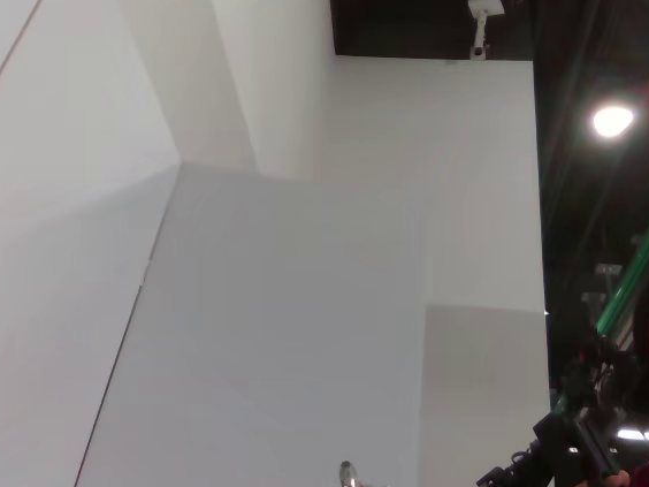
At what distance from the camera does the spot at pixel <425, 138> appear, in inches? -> 104.8 in
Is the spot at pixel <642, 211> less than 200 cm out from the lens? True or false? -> false
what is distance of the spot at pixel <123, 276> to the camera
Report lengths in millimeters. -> 904 mm
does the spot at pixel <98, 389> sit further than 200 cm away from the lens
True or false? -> false
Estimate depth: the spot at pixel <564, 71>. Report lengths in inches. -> 157.0 in
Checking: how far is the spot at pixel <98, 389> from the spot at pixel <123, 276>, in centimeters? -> 14.4 cm
